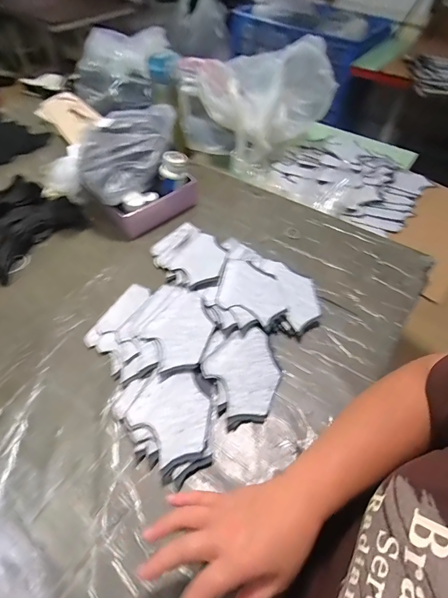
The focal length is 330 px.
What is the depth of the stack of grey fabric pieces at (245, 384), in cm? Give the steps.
Edge pixels: (229, 335), (261, 422)
Actual size ~ 13.3 cm
Size in the image = sqrt((261 - 229)**2 + (422 - 335)**2) = 93 px
Distance = focal length * actual size / size in the image = 330 * 13.3 / 93 = 47.2 cm
